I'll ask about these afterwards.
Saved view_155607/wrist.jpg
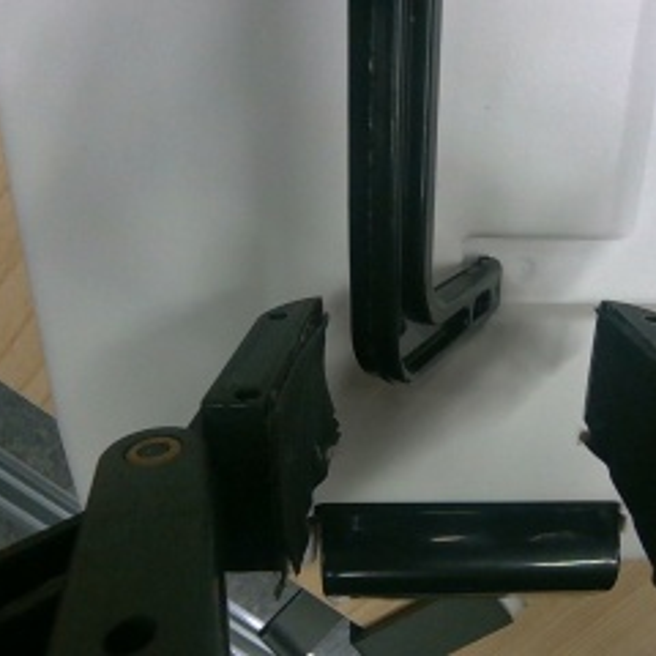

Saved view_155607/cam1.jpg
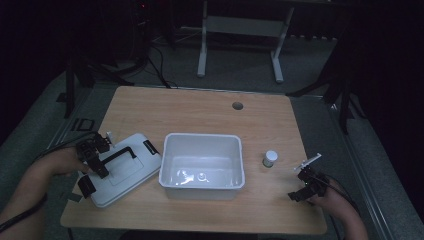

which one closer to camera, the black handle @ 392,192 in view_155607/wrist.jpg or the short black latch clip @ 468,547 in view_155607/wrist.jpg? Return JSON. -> {"result": "black handle"}
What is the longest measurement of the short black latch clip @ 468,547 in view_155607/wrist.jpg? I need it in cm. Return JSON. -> {"result_cm": 6.8}
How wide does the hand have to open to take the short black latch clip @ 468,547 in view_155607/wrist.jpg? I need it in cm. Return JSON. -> {"result_cm": 2.1}
